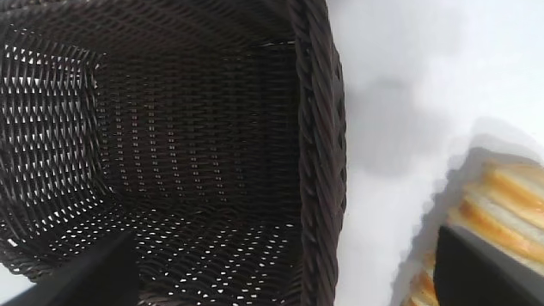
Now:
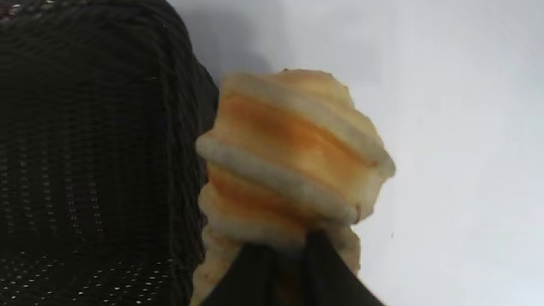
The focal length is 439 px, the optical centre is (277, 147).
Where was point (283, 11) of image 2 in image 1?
out of view
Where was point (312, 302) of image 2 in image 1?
on the gripper
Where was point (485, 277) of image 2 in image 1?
out of view
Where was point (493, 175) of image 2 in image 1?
out of view
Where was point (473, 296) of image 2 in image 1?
out of view
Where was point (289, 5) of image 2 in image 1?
out of view
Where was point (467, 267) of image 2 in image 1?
out of view
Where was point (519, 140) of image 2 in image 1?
out of view
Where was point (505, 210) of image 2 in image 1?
out of view
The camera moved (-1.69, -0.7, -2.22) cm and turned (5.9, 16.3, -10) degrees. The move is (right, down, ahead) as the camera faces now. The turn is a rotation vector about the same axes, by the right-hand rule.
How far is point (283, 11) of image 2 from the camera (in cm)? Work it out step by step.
In image 1: out of view, so can't triangulate
Depth by eye: about 36.0 cm
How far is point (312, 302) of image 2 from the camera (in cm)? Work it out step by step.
In image 1: it moves with the camera, so can't triangulate
Depth by eye: about 8.8 cm
